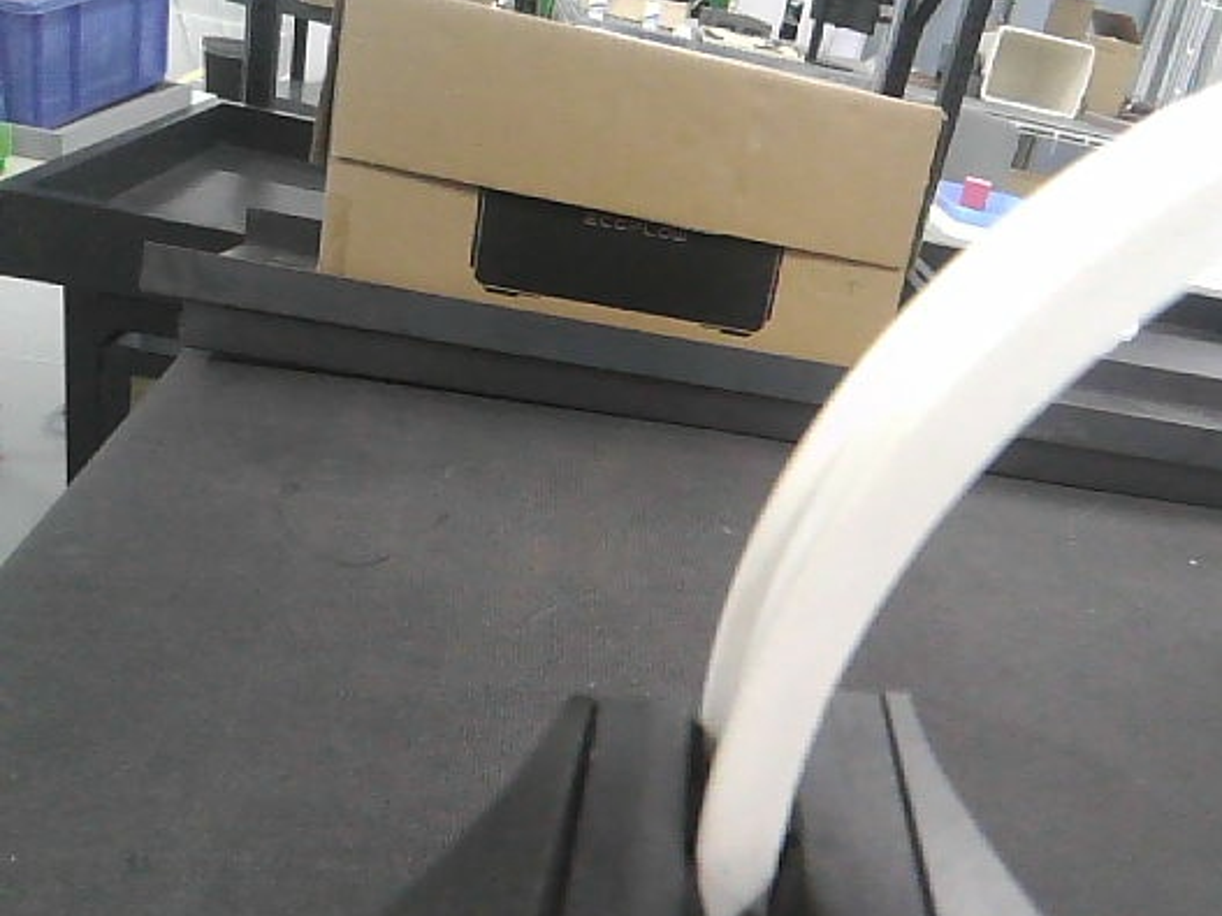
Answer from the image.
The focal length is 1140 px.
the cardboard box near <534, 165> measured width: 212 mm
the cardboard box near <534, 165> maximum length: 454 mm
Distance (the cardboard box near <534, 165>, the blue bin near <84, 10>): 853 mm
